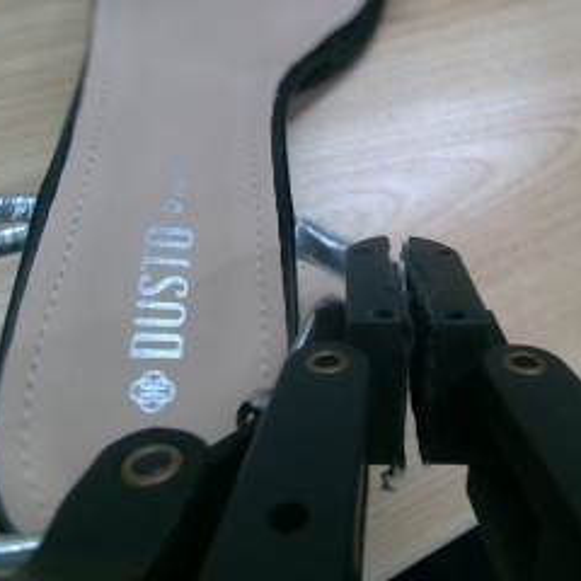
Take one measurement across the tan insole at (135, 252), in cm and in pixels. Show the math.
Physical size ≈ 5.3 cm
Edges: (45, 232), (281, 285)
Apparent size = √((281 - 45)² + (285 - 232)²) = 242 px
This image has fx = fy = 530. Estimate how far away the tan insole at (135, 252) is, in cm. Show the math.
Depth = focal length × physical size / apparent size = 530 × 5.3 / 242 = 11.6 cm
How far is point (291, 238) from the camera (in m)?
0.130
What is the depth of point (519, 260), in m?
0.179
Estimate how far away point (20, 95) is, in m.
0.150
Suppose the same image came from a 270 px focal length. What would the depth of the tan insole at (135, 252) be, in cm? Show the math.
Depth = focal length × physical size / apparent size = 270 × 5.3 / 242 = 5.9 cm
